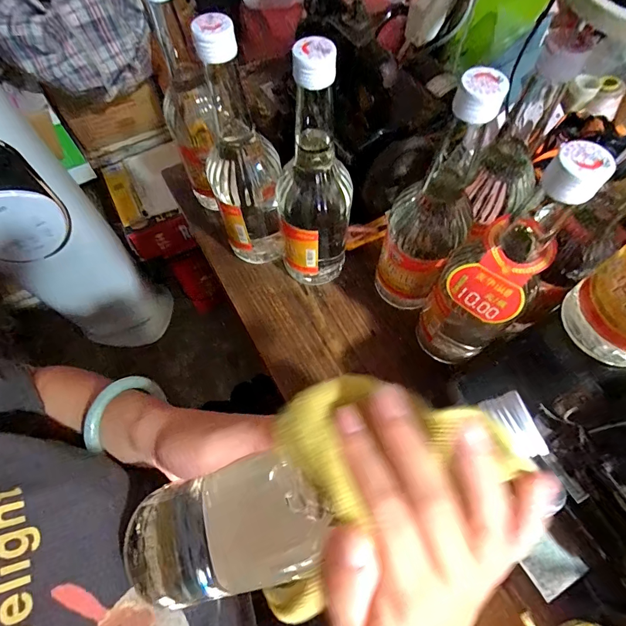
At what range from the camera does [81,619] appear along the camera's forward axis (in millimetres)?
211

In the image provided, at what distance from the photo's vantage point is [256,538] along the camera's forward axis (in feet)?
0.878

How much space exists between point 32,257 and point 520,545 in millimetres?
959

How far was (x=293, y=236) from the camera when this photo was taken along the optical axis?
376mm

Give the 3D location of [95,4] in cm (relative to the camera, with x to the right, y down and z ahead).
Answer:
(-39.2, -55.6, 67.8)

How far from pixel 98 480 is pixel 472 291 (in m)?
0.307

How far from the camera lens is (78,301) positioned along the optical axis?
3.678ft

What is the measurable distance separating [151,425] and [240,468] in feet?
0.246

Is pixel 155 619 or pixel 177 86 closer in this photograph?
pixel 155 619

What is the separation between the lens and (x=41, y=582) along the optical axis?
20.9cm

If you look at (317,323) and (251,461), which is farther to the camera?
(317,323)

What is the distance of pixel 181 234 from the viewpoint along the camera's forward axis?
96.7cm

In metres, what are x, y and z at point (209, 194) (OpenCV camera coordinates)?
(-0.135, -0.155, 0.489)

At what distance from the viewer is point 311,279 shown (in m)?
0.455

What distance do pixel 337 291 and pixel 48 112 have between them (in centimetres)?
77.7

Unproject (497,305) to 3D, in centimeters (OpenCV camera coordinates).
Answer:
(14.1, -0.6, 28.8)

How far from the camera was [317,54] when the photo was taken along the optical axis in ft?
0.801

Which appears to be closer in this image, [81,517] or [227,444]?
[227,444]

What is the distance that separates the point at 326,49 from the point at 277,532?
334mm

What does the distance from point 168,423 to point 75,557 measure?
90 millimetres

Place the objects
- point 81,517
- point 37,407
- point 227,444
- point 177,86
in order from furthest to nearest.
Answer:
point 177,86, point 37,407, point 81,517, point 227,444

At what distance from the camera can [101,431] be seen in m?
0.302

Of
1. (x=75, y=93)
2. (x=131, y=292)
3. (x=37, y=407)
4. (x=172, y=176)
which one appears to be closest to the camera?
(x=37, y=407)
